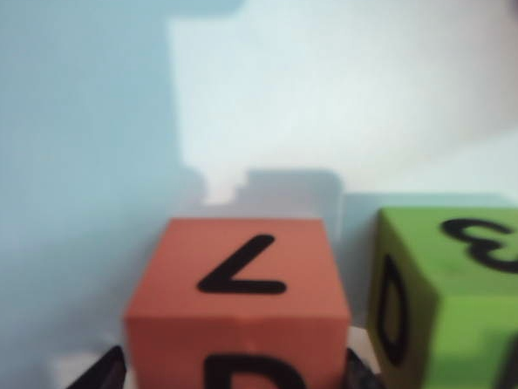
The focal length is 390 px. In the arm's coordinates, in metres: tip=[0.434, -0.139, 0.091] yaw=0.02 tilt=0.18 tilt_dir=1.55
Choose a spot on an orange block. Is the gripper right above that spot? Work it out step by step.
Orange block: pixel (237, 311)
Spot straight below the gripper: (232, 362)
Error right in the picture ≈ 0.001 m
Error up in the picture ≈ 0.018 m
Picture right, in the arm's axes = (cos(yaw), sin(yaw)) = (cos(0.02), sin(0.02)) = (1.000, 0.020)
Picture up, in the arm's axes = (-sin(yaw), cos(yaw)) = (-0.020, 1.000)
Move = error right × picture right + error up × picture up = 0.001 × (1.000, 0.020) + 0.018 × (-0.020, 1.000) = (0.001, 0.018) m
Goal = tip + move = (0.434, -0.139) + (0.001, 0.018) = (0.435, -0.121) m
Length of the move = √(0.001² + 0.018²) = 0.018 m
Lined up (within 0.02 m)? 0.018 < 0.02, so yes
